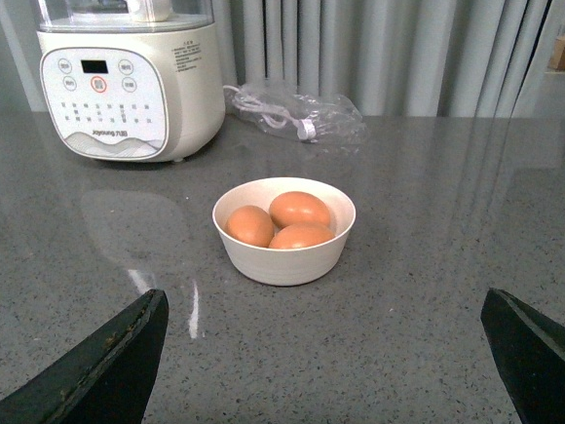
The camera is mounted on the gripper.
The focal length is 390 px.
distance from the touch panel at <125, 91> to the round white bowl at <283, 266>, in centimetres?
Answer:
29.7
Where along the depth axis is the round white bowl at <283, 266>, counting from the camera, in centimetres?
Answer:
28.7
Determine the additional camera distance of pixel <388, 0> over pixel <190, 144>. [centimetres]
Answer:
11.3
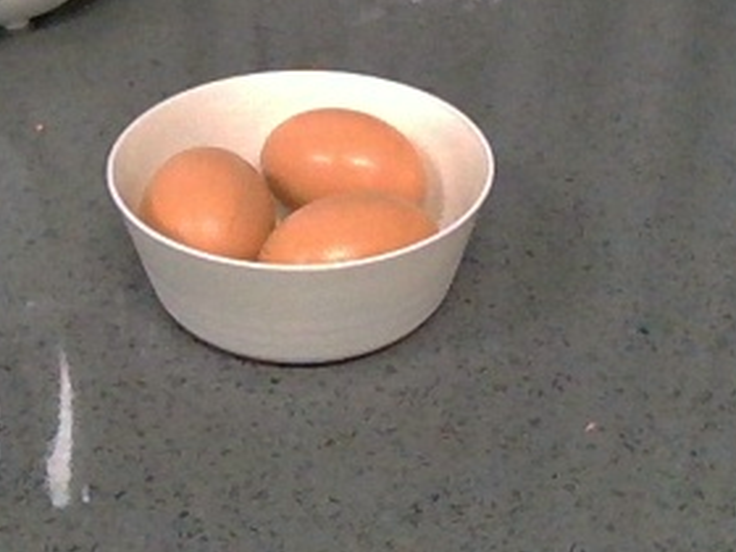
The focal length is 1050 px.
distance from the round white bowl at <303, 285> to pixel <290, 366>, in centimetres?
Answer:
4.2
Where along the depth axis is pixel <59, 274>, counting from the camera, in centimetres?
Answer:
34.6
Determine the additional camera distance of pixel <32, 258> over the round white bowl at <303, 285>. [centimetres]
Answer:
7.3
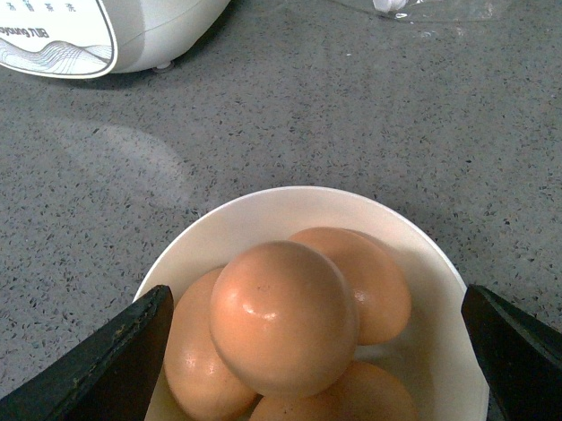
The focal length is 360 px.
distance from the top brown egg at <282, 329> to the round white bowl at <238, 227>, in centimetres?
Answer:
6.9
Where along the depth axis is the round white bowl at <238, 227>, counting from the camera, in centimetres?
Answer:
14.7
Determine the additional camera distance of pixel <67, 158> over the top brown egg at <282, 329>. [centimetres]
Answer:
16.3
